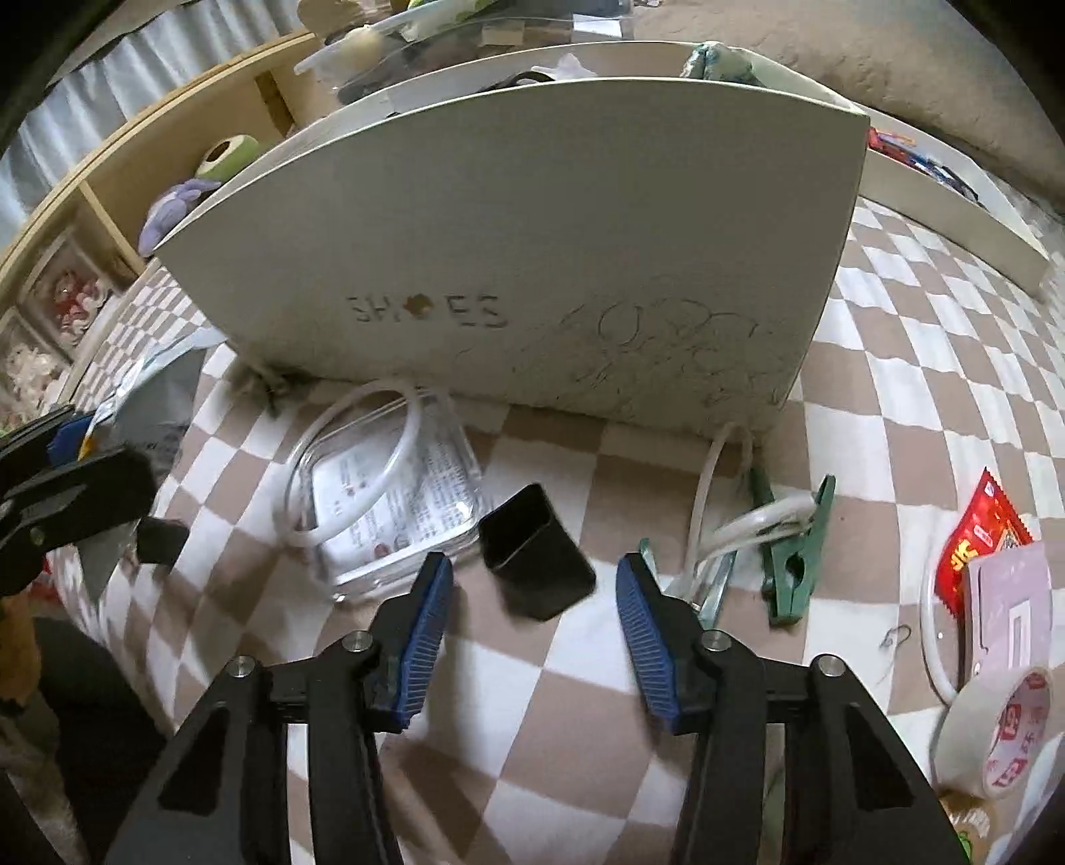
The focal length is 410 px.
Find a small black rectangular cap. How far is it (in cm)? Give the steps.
Pixel: (536, 559)
Opposite edges: (495, 579), (569, 534)
Size in pixels = sqrt((569 - 495)**2 + (579 - 534)**2) = 87 px
Real size ~ 2.3 cm
Depth = focal length * real size / size in pixels = 410 * 2.3 / 87 = 10.8 cm
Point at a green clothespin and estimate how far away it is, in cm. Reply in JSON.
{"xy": [799, 553], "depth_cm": 10.3}
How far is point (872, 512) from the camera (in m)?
0.108
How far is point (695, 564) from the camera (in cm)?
11.7
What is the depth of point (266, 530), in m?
0.152
